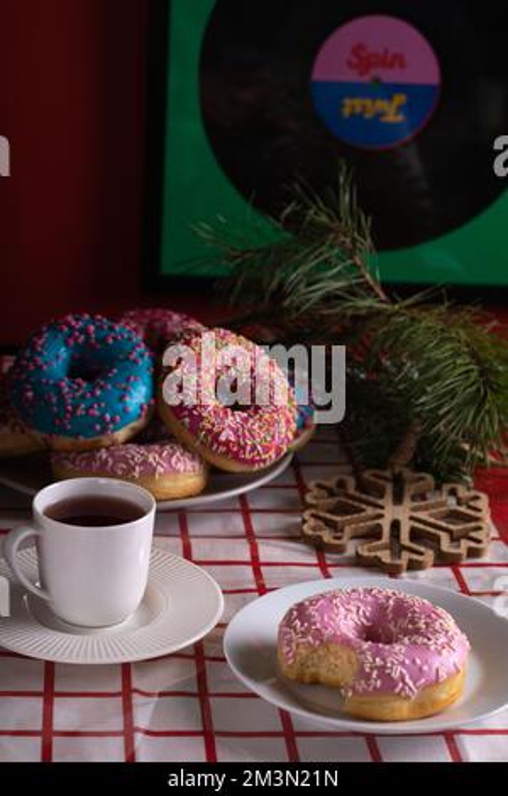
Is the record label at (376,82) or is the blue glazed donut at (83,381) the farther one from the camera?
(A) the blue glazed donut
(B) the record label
B

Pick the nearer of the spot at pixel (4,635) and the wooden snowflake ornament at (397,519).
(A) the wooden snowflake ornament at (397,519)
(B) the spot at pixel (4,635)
B

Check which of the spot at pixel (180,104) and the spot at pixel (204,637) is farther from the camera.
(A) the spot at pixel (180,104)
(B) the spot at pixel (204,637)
A

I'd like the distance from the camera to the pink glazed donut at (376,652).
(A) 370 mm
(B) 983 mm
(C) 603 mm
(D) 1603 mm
B

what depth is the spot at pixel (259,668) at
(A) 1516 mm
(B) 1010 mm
B

